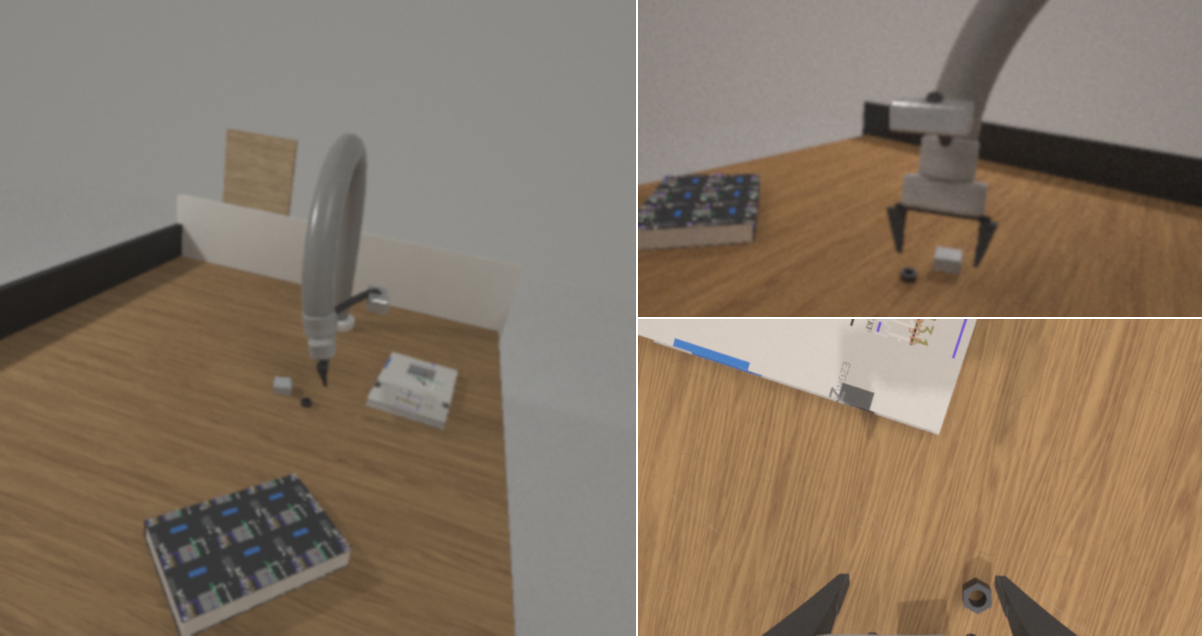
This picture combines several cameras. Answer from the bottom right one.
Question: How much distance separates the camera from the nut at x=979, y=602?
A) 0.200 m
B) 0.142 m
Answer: A

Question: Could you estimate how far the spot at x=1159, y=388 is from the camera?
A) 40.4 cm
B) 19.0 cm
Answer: B

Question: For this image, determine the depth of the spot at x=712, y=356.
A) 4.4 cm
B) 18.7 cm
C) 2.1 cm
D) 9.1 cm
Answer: B

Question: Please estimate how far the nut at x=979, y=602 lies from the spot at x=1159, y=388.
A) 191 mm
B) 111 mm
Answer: A

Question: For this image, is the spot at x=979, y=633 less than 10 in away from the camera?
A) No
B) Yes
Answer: B

